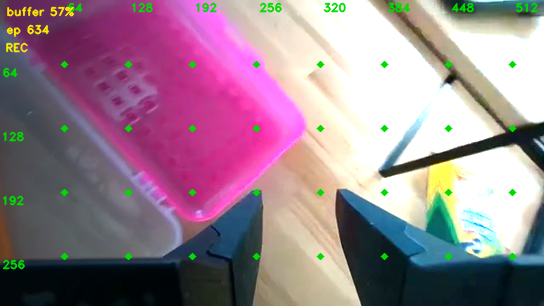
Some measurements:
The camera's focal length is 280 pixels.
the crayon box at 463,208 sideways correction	18.4cm right
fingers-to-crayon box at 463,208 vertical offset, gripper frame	9.8cm down
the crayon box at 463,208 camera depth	28.6cm
